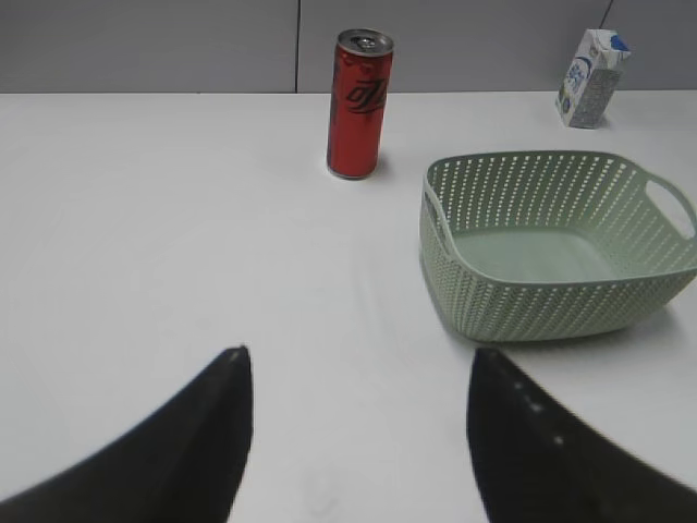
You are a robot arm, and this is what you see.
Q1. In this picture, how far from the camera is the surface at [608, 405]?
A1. about 15.5 inches

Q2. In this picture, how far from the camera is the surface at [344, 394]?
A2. about 14.8 inches

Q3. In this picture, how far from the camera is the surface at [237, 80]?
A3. about 25.9 inches

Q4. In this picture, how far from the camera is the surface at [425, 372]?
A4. about 15.6 inches

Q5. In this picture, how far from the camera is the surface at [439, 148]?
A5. about 24.6 inches

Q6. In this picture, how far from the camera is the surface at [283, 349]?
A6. about 15.7 inches

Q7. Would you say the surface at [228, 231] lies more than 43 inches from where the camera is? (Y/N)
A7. N

